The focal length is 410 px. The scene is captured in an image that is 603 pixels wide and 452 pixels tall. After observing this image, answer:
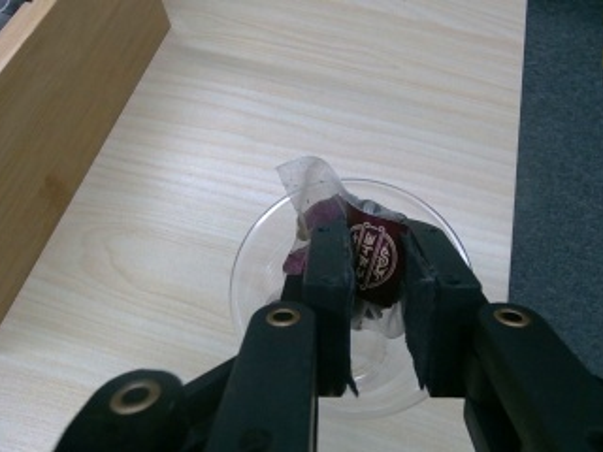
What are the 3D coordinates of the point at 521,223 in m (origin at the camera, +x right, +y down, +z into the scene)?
(0.506, -0.007, 0.899)

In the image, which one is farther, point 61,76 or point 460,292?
point 61,76

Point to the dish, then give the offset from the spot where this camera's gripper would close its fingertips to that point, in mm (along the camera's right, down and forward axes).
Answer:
(262, 247), offset (-39, 5, 112)

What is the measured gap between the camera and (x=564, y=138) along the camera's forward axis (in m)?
0.985

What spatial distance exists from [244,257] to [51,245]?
0.332 ft

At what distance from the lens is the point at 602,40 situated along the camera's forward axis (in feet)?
3.678

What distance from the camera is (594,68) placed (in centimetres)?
107.6

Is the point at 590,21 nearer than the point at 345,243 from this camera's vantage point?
No

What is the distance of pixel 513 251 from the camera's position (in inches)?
34.36

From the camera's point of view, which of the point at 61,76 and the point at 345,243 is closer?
the point at 345,243

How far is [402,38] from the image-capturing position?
0.287m

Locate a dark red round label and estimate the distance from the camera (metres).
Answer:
(374,257), 0.102 metres

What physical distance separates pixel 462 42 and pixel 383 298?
0.256m

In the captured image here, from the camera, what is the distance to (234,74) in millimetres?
275

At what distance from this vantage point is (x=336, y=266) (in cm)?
8.1

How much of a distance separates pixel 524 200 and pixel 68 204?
0.948 metres

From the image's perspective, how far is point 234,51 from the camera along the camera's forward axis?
11.18 inches

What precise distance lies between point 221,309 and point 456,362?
0.497ft

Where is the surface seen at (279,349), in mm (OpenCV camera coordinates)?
(-3, 19, 64)
